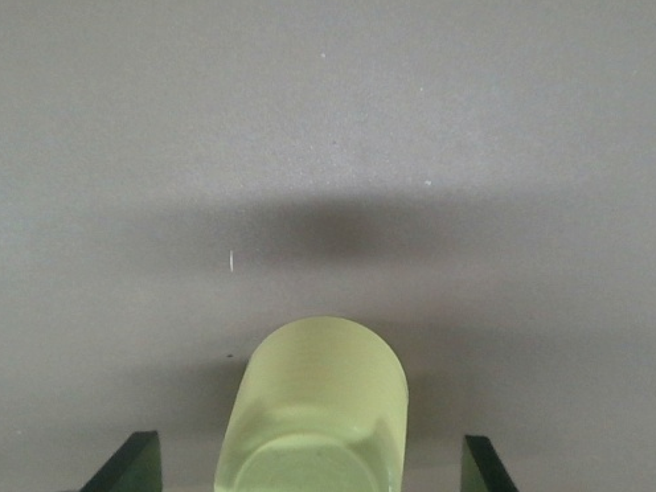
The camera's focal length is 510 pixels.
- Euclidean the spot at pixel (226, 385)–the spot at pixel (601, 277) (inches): 6.9
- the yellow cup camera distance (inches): 5.7
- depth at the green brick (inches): Not in this picture
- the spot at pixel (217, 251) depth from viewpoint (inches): 9.0
